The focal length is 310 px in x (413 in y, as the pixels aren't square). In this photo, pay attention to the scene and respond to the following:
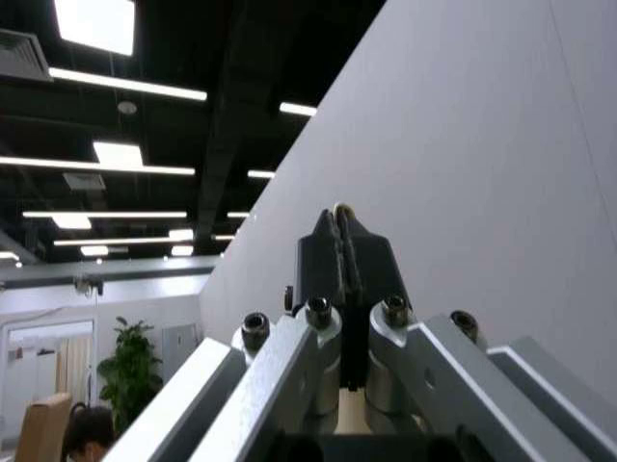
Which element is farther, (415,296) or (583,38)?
(415,296)

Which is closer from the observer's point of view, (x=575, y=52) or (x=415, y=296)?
(x=575, y=52)

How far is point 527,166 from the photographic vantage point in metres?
0.649

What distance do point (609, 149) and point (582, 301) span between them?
202mm

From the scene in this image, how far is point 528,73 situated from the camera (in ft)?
2.140

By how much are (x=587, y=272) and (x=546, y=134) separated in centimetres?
21.4

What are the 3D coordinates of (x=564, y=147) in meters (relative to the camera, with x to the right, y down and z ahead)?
(0.497, -0.118, 0.593)

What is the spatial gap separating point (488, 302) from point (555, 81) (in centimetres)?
36.8

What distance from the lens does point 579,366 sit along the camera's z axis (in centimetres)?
55.3

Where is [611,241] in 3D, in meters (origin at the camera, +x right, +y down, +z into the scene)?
(0.517, 0.014, 0.521)

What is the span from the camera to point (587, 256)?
1.801 ft

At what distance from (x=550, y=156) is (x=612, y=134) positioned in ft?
0.299

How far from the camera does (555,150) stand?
604 mm

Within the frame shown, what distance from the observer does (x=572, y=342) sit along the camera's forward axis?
56.5 cm

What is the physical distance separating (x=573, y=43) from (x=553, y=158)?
6.36 inches

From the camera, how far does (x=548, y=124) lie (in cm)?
61.7

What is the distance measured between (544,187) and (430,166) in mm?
300

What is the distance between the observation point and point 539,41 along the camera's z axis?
2.092 feet

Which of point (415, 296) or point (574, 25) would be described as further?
point (415, 296)

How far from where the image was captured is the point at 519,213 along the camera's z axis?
0.661m

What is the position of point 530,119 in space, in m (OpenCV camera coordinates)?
(0.471, -0.172, 0.646)
